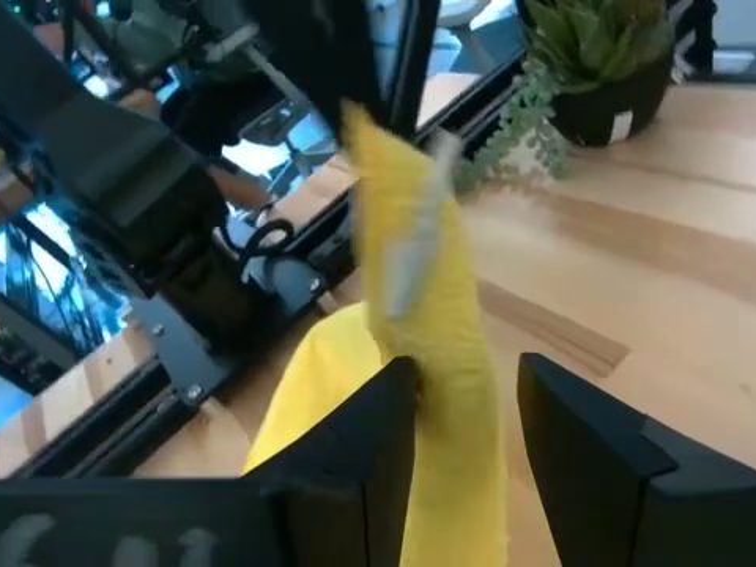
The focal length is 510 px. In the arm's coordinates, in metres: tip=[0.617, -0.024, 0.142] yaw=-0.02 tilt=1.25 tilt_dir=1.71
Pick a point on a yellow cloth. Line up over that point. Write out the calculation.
Yellow cloth: at (419, 315)
Where the gripper would land: (462, 377)
Gap right in the image ≈ -0.002 m
Gap up in the image ≈ 0.005 m
Image right, in the arm's axes = (cos(yaw), sin(yaw)) = (cos(-0.02), sin(-0.02)) = (1.000, -0.020)
Image up, in the arm's axes = (-sin(yaw), cos(yaw)) = (0.020, 1.000)
Move = gap right · image right + gap up · image up = -0.002 · (1.000, -0.020) + 0.005 · (0.020, 1.000) = (-0.002, 0.005) m
Goal = tip + move = (0.617, -0.024) + (-0.002, 0.005) = (0.615, -0.019) m
Length of the move = √((-0.002)² + 0.005²) = 0.005 m
Lined up before the move (within 0.02 m)? 0.005 < 0.02, so yes
